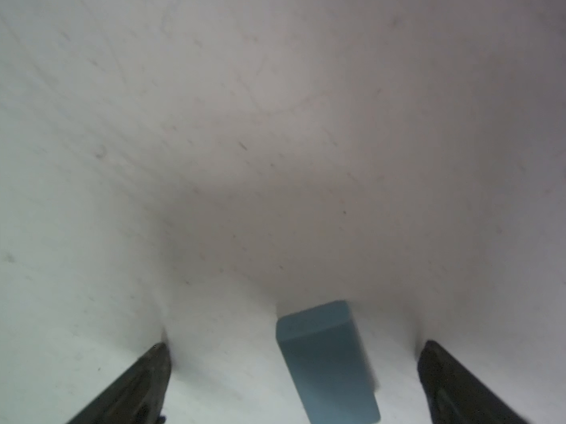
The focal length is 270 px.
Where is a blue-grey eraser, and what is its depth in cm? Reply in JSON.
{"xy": [325, 374], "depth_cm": 9.0}
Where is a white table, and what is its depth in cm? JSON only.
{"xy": [290, 92], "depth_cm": 6.9}
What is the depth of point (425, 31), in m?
0.066
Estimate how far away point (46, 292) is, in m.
0.087
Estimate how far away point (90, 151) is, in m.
0.073
